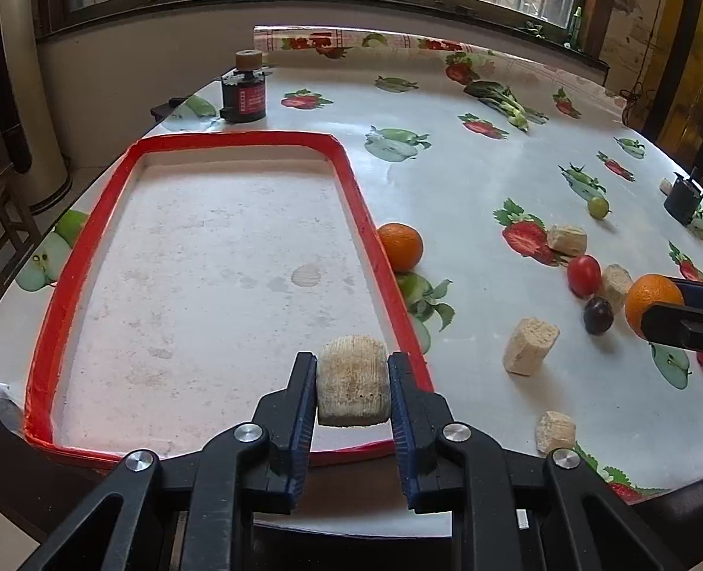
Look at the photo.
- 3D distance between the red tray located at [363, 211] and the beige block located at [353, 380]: 17.9 cm
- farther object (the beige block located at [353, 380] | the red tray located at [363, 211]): The red tray
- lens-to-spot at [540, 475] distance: 6.9 cm
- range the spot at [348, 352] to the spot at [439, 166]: 32.2 cm
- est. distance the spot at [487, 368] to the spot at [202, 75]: 165.4 cm
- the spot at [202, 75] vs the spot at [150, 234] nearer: The spot at [150, 234]
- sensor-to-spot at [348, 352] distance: 11.6 cm
